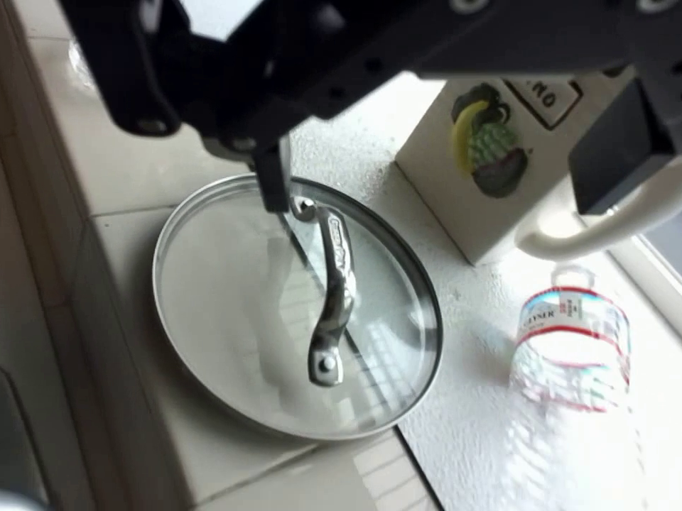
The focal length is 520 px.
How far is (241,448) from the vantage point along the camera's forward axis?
9.69 inches

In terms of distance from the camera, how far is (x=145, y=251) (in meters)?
0.291

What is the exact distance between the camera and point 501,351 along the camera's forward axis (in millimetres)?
380

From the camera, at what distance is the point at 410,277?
0.361 meters

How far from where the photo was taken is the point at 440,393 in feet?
1.091

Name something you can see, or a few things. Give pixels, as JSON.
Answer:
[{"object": "glass lid", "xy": [236, 306]}, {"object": "white box-shaped container", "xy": [435, 178]}]

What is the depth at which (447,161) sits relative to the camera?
1.383 ft

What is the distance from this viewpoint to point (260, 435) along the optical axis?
253 mm
